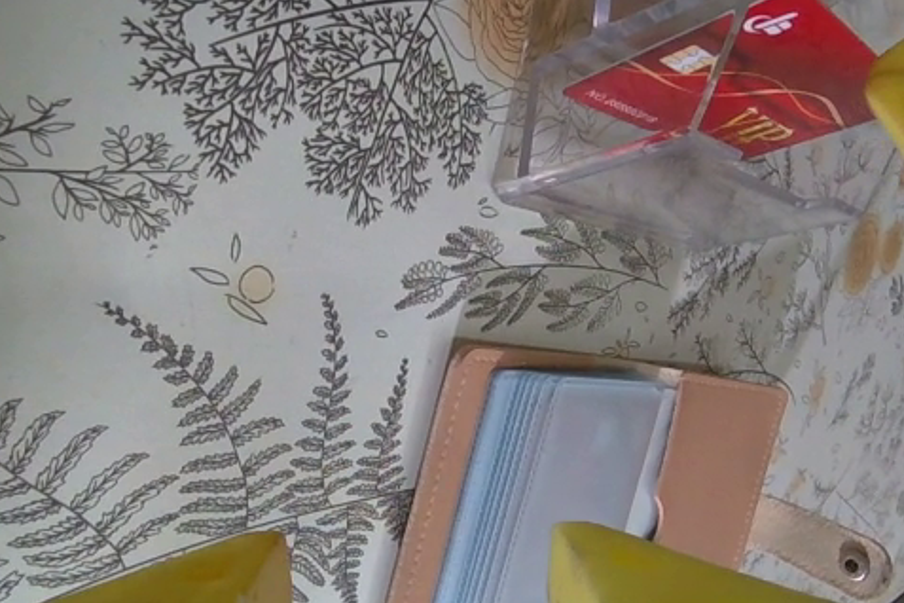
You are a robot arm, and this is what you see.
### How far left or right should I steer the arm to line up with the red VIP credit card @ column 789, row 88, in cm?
8.8 cm right

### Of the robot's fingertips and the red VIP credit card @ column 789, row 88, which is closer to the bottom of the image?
the robot's fingertips

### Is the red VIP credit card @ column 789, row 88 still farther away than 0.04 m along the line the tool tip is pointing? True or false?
true

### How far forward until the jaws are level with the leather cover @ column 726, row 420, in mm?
135 mm

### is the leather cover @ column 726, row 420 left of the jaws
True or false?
false

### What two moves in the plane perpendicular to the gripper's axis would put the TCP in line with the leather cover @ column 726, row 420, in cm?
10.6 cm right and 7.5 cm down

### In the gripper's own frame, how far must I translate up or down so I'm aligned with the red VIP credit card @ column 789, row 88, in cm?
4.0 cm up

